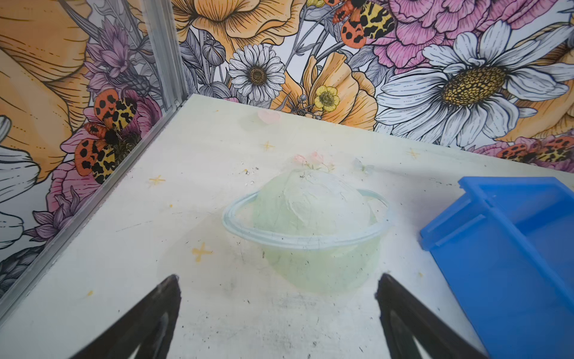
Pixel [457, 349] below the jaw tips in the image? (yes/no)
yes
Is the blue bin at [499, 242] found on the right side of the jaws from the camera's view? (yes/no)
yes
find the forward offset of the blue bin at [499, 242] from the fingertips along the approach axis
about 9.7 cm
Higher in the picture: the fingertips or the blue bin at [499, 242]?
the blue bin at [499, 242]
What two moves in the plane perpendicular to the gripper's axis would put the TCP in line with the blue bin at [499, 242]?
right by 23.6 cm and down by 7.0 cm
